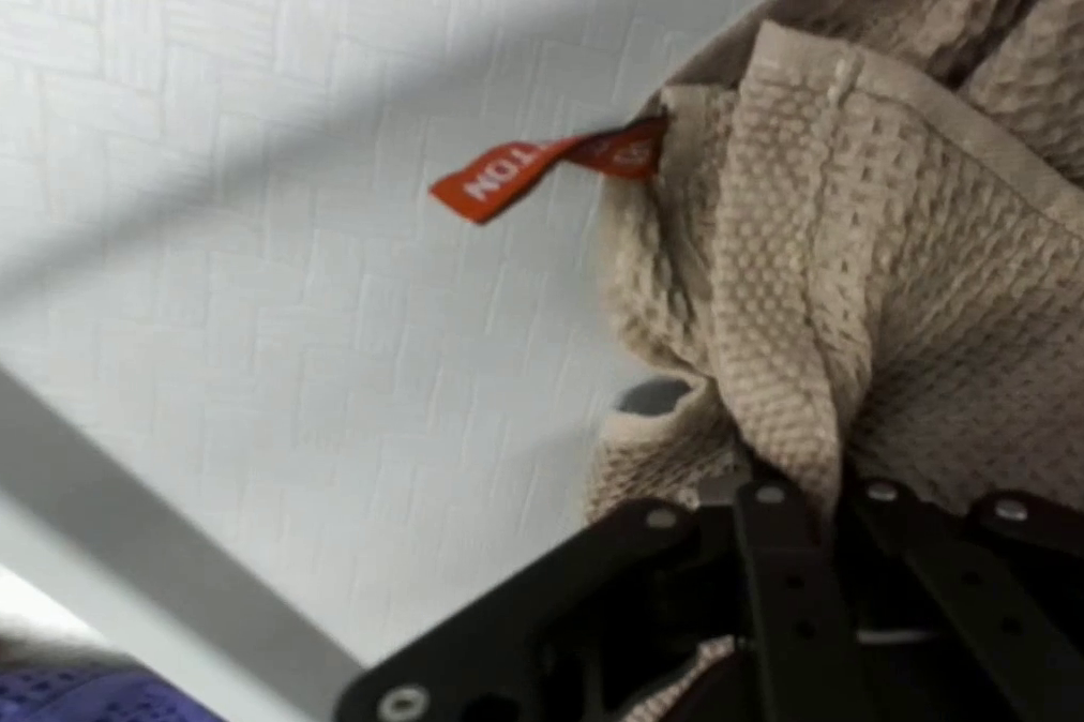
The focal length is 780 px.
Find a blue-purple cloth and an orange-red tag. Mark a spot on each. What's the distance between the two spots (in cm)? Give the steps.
Blue-purple cloth: at (35, 719), depth ≈ 15.4 cm
Orange-red tag: at (478, 191), depth ≈ 14.2 cm
Offset in the image plane ≈ 13.5 cm
Depth offset = 15.4 − 14.2 = 1.2 cm
Distance = √(offset in the image plane² + depth offset²) = √(13.5² + 1.2²) = 13.6 cm
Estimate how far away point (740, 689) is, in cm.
8.8
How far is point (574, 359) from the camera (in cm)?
16.4
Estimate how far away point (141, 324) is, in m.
0.142
